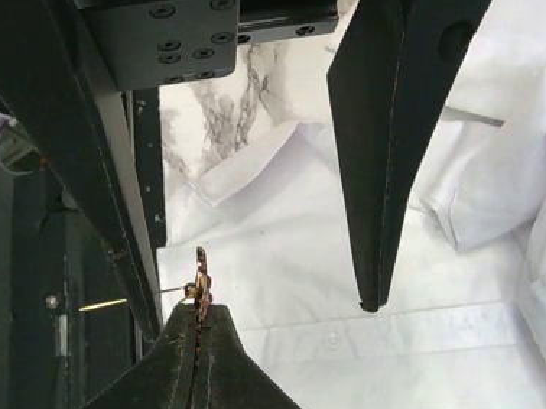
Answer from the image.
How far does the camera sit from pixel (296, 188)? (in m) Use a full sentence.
The estimated depth of pixel (296, 188) from the camera is 0.444 m.
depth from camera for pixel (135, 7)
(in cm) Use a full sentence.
The camera is separated from pixel (135, 7) by 13.6 cm.
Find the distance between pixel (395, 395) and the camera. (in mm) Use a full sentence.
Relative to the camera, pixel (395, 395) sits at a depth of 378 mm.
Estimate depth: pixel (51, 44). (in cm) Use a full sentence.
From where the picture was taken, pixel (51, 44) is about 10.4 cm away.
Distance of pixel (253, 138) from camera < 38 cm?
Nope
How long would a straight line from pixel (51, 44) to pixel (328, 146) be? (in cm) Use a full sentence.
The direct distance between pixel (51, 44) and pixel (328, 146) works out to 34.8 cm.
